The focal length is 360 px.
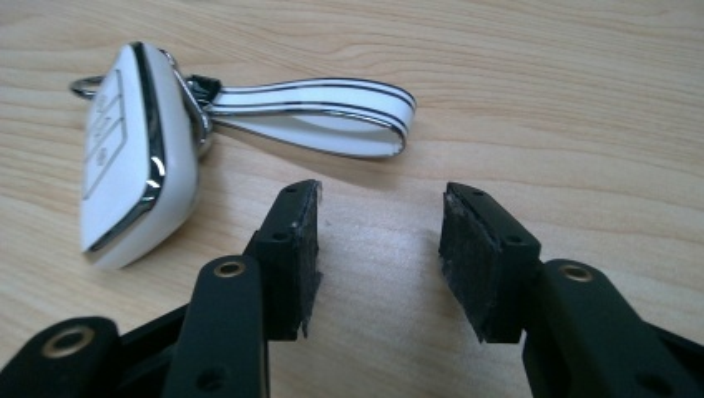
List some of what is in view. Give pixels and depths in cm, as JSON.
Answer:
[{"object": "car key fob", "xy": [133, 145], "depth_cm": 9.7}]

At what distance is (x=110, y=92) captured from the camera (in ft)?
0.366

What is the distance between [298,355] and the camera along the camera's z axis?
0.319ft

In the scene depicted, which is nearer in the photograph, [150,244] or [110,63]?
[150,244]

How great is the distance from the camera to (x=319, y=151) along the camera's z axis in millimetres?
130

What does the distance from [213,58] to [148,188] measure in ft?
0.282

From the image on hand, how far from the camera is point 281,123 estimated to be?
131 mm

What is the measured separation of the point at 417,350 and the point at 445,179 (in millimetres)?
57

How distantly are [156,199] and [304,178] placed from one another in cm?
4.8

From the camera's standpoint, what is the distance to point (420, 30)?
0.165 metres

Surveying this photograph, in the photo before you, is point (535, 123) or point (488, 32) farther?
point (488, 32)

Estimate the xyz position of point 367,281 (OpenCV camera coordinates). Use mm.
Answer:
(5, 25, 107)

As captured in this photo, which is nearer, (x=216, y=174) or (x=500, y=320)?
(x=500, y=320)

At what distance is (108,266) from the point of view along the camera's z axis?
103 mm

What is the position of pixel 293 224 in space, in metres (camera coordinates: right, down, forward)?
(-0.012, 0.005, 0.076)

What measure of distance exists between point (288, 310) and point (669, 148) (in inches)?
5.90

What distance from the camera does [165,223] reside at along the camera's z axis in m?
0.098

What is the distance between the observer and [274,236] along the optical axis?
2.86 inches
